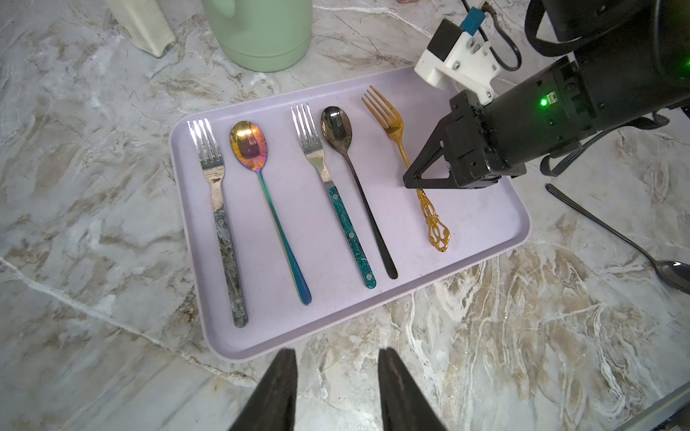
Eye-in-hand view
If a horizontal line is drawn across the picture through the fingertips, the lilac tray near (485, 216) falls above it.
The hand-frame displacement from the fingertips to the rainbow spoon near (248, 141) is 10.6 cm left, 4.0 cm up and 22.0 cm forward.
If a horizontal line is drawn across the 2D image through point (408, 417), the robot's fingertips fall above it.
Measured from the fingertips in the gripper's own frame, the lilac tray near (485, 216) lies 17.7 cm right, 4.2 cm down and 20.6 cm forward.
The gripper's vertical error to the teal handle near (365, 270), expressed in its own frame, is 7.1 cm down.
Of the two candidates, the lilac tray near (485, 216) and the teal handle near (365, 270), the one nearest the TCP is the teal handle.
